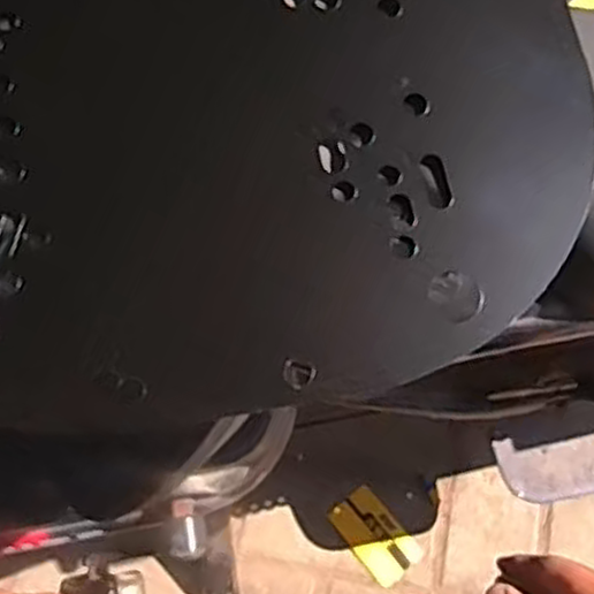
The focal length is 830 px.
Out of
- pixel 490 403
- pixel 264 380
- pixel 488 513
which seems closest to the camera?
pixel 264 380

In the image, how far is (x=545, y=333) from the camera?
359 mm

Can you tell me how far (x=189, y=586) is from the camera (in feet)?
2.70

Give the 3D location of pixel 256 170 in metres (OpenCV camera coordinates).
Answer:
(-0.023, -0.073, 0.481)

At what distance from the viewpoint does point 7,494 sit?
54.0 cm

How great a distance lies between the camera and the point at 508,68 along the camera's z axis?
26.4 cm

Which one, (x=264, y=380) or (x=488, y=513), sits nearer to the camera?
(x=264, y=380)

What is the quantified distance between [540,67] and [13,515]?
1.454 feet

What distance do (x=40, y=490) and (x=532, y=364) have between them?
14.64 inches

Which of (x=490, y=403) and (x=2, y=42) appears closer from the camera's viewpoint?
(x=2, y=42)

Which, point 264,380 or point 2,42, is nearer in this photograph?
point 2,42

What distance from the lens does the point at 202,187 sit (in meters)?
0.48

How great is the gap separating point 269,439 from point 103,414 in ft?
0.35

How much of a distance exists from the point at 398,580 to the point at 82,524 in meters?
0.35

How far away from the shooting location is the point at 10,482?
537 mm

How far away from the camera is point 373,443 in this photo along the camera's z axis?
830 millimetres

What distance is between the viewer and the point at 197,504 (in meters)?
0.56

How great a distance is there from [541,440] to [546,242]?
449 mm

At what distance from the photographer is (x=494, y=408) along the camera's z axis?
0.67 m

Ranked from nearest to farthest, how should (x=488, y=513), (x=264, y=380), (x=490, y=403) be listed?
(x=264, y=380) → (x=490, y=403) → (x=488, y=513)

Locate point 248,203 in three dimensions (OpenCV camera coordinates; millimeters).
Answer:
(-28, -55, 490)

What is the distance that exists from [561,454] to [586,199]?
0.45 metres

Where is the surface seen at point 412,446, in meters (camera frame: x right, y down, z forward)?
(0.117, 0.150, 0.831)
